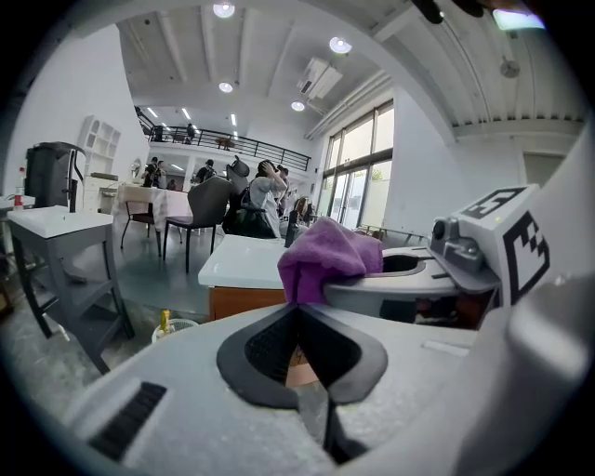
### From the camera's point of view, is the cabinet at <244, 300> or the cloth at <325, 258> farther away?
The cabinet is further.

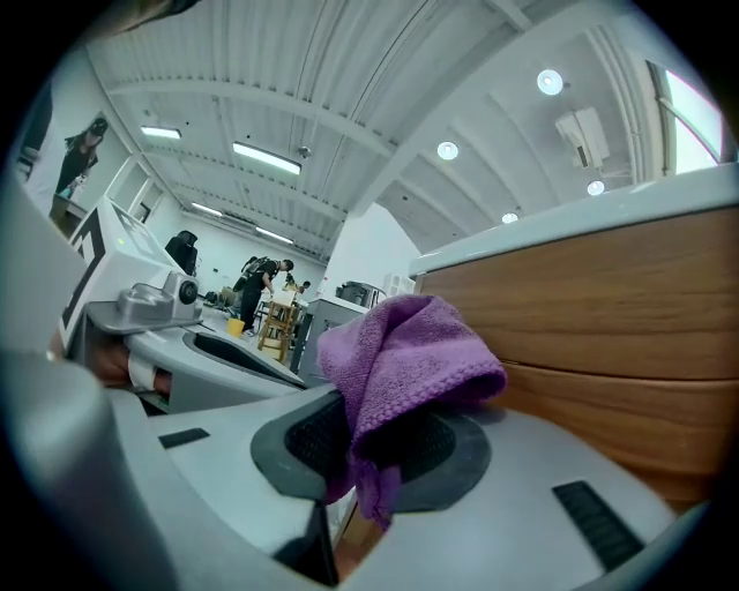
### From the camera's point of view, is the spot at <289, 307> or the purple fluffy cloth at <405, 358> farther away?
The spot at <289, 307> is further.

